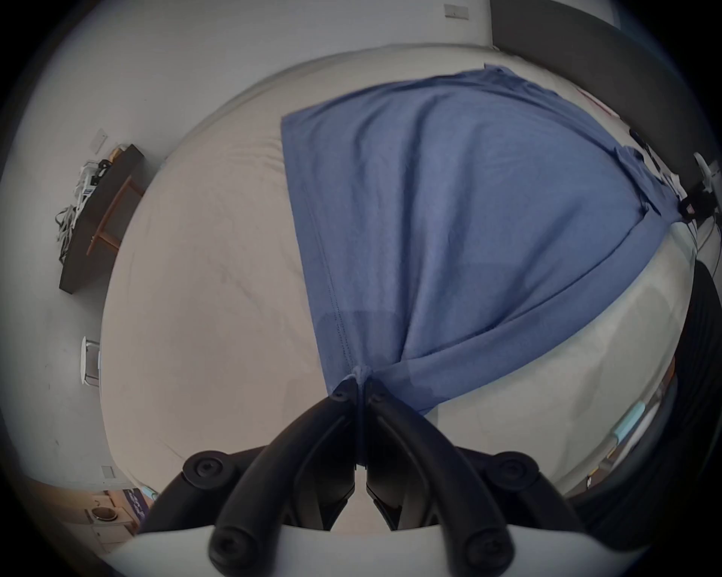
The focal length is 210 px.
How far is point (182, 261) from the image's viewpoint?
224 mm

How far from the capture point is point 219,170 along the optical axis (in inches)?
11.81

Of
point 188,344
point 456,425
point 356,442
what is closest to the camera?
point 356,442

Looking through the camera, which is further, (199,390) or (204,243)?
(204,243)

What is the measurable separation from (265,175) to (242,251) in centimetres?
12.4

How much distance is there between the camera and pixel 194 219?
255mm

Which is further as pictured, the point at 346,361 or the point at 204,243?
the point at 204,243

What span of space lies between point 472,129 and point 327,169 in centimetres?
19.0

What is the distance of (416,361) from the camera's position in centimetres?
12.2

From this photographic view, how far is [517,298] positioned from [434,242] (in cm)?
7.4

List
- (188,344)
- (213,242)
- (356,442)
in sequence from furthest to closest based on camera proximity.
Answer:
(213,242) → (188,344) → (356,442)

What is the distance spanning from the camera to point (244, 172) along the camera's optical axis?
10.37 inches

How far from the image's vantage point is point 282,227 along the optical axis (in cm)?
19.4

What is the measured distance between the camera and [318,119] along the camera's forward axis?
28.0 centimetres

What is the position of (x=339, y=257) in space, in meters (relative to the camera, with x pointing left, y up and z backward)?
(0.017, 0.024, -0.164)

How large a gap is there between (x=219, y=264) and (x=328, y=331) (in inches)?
6.09

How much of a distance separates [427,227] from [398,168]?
2.99 inches

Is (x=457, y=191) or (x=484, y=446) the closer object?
(x=484, y=446)

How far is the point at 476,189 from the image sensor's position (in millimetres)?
159

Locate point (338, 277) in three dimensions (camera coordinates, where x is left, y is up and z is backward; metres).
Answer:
(0.017, 0.009, -0.158)

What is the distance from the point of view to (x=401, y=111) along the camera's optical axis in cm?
23.7

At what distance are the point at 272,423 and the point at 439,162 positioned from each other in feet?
0.894

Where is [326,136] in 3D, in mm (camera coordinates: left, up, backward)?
(48, 213, -245)
